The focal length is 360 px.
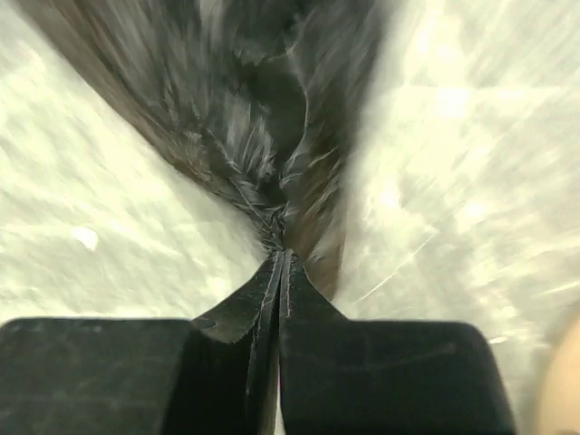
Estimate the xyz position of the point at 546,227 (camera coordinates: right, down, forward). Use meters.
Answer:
(0.161, 0.008, 0.227)

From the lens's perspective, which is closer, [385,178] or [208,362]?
[208,362]

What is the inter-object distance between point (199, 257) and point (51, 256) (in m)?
0.084

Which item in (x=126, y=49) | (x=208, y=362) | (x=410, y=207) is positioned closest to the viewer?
(x=208, y=362)

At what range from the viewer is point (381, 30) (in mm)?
207

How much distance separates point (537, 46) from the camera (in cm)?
21.7

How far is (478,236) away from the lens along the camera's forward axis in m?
0.223

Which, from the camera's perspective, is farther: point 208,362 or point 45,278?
point 45,278

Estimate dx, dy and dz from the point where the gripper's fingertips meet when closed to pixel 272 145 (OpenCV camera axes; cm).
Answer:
(-0.8, -5.8, 5.1)

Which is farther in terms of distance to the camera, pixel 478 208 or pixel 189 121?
pixel 478 208

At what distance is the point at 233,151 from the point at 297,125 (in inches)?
1.53

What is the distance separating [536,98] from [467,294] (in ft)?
0.426

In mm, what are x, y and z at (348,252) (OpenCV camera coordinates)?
(31, 22, 217)

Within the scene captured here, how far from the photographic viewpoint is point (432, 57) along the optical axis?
21.2 centimetres

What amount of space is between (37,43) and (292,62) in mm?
139

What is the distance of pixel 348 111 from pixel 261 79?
5.3cm

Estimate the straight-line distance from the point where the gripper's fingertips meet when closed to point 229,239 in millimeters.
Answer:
69

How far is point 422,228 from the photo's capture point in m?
0.220

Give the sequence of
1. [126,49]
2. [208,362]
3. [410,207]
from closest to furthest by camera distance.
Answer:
[208,362] → [126,49] → [410,207]

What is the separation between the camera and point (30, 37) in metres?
0.192

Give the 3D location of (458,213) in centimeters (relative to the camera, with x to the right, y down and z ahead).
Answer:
(10.0, -0.1, 22.1)

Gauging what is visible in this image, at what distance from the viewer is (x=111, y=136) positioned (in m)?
0.199

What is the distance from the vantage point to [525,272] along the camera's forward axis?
22.8cm

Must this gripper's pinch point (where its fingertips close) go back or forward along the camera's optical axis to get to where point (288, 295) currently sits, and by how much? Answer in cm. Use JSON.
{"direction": "back", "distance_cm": 5.4}

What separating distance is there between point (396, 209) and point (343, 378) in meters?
0.196

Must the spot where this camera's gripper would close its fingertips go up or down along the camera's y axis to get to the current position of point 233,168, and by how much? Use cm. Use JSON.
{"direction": "up", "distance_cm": 4.5}

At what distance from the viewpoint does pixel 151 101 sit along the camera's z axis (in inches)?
7.63
